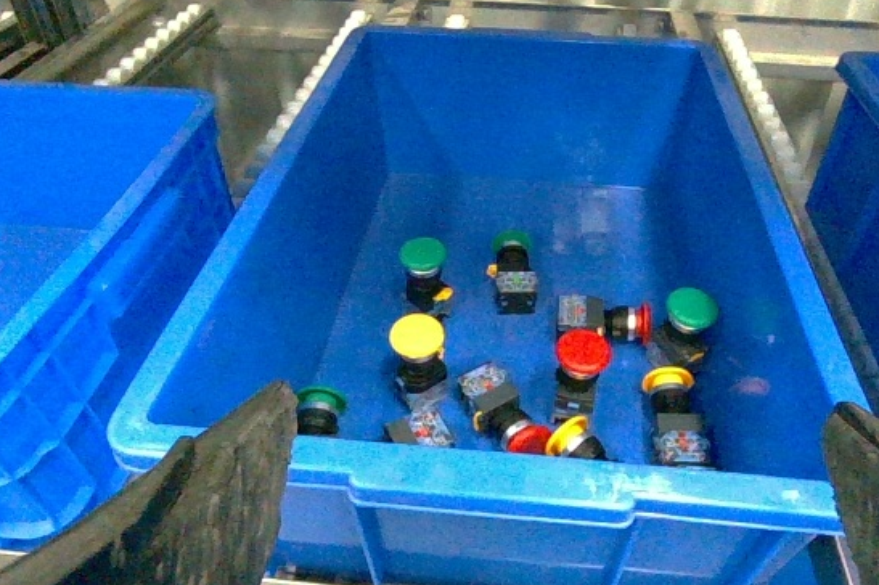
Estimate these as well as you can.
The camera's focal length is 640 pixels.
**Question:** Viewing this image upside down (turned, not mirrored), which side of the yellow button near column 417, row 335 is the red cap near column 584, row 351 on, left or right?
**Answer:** Left.

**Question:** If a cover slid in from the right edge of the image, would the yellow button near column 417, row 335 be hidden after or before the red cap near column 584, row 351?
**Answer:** After.

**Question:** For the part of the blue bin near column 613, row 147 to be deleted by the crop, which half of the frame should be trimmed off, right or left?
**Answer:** Right.

